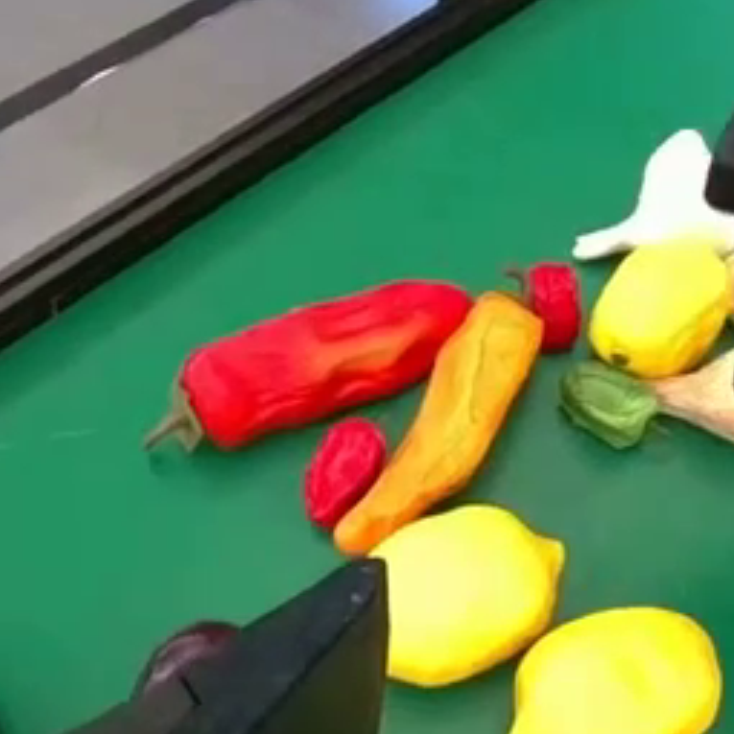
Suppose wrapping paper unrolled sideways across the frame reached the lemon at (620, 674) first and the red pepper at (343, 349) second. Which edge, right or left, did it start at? right
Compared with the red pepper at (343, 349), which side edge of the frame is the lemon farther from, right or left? left
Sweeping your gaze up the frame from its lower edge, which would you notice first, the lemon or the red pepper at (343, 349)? the lemon
